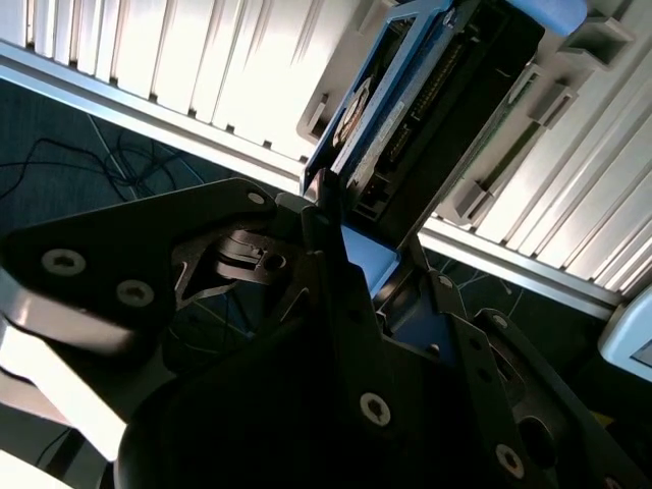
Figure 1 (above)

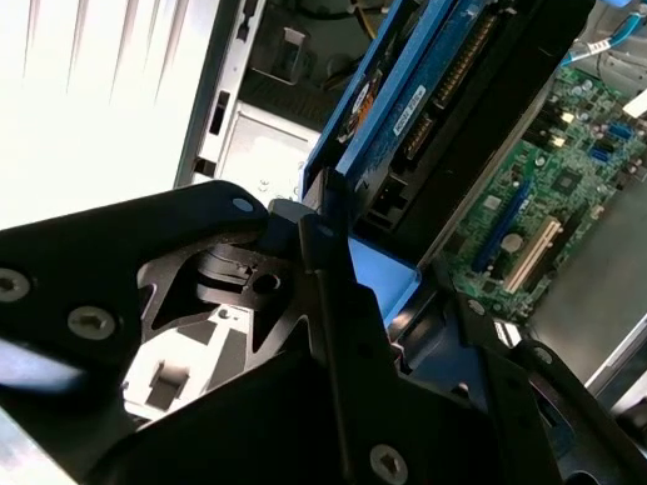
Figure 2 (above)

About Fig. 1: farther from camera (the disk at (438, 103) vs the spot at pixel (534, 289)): The spot at pixel (534, 289).
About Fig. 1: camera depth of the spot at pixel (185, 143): 41.4 cm.
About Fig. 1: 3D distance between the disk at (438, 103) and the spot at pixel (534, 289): 42.3 cm.
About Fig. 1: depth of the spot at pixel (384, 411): 6.9 cm.
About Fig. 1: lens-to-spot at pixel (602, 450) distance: 9.0 cm.
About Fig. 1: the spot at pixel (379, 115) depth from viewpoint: 14.7 cm.
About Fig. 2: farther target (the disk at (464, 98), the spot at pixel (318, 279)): The disk at (464, 98).
